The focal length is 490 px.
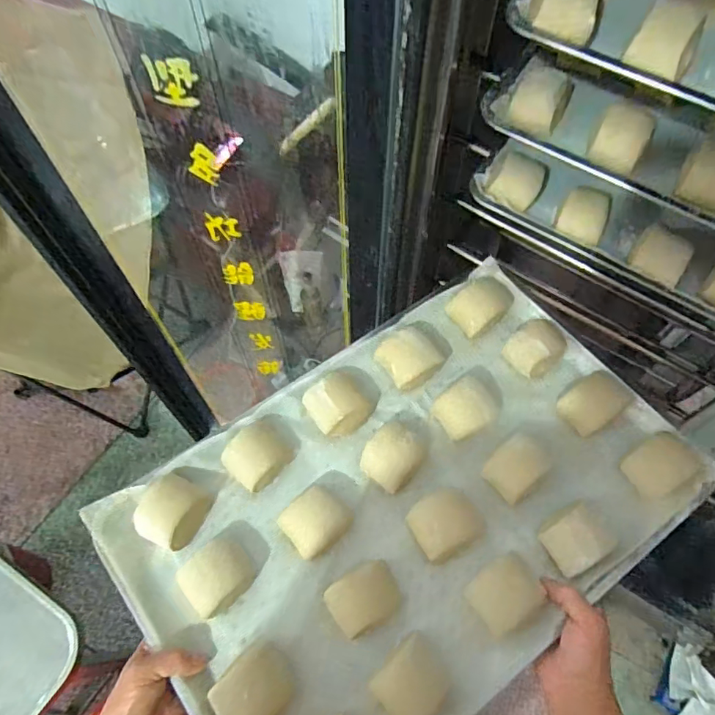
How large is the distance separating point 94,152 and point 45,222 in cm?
84.9

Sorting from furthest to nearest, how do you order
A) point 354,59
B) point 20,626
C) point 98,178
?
point 98,178
point 20,626
point 354,59

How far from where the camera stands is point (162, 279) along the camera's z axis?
5.067 feet

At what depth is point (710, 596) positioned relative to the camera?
1110 millimetres

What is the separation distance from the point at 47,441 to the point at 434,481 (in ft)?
4.59

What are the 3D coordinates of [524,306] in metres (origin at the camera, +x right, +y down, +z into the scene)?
(0.221, -0.061, 0.651)

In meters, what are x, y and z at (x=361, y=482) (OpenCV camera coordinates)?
(0.006, 0.147, 0.544)

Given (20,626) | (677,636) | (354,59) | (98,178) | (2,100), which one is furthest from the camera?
(98,178)

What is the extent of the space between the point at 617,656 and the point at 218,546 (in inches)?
51.30

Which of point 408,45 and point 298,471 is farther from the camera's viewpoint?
point 298,471

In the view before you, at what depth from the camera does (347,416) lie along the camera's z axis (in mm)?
556

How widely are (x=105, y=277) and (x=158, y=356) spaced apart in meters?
0.21

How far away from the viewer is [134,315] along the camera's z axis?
88.7 cm

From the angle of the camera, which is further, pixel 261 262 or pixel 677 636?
pixel 261 262

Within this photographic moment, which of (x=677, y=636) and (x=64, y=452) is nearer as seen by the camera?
(x=677, y=636)

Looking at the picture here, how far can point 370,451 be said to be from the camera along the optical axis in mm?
536

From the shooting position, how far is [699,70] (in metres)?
0.47

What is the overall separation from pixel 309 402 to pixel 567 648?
1.213 feet

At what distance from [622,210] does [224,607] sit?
648mm

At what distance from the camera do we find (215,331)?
5.492ft

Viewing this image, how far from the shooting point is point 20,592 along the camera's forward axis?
0.85 meters

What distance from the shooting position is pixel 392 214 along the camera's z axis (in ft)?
2.11

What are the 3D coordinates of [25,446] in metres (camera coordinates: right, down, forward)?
(-0.998, 0.283, 1.502)
